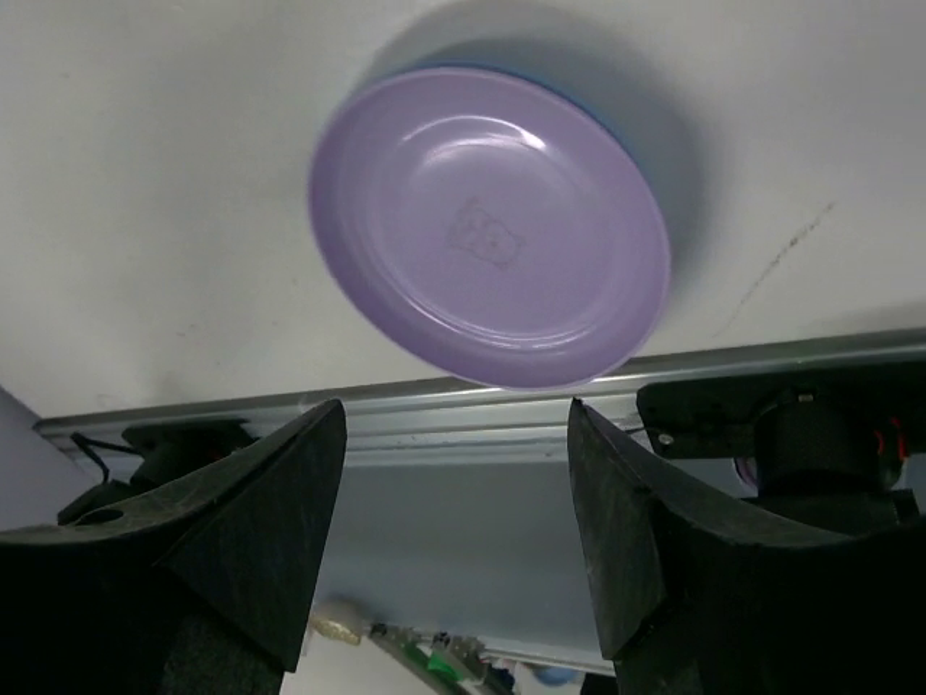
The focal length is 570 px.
Prompt: Tell me which way, left or right, the TCP should go for the lavender plate seen at (486, 223).
Response: right

Prompt: I want to know how far the lavender plate seen at (486, 223) is from the camera. Answer in cm.
Response: 32.9 centimetres

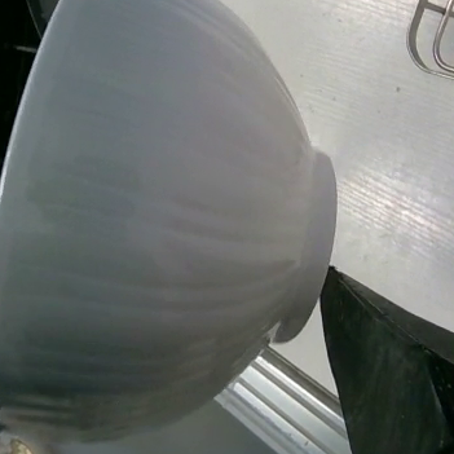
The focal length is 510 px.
Prompt: I want to know how far the white bowl seen at (163, 230) is from the camera. Answer in cm.
Response: 9.0 centimetres

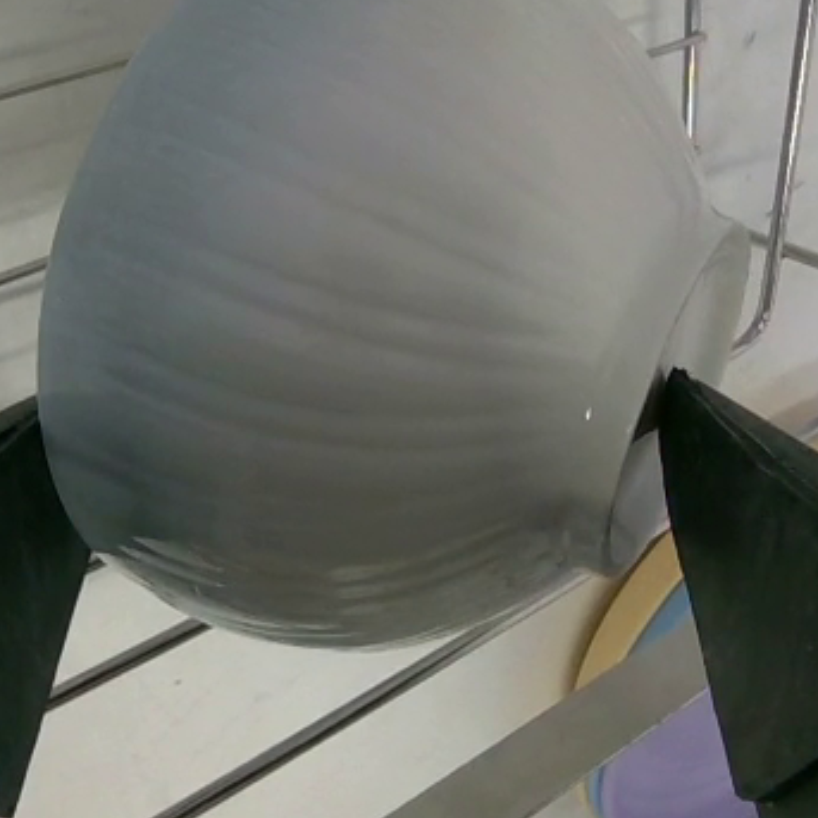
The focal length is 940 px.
Prompt: I want to know how far the dish rack seen at (459, 816) is from the camera. Answer in cm.
Response: 15.8 centimetres

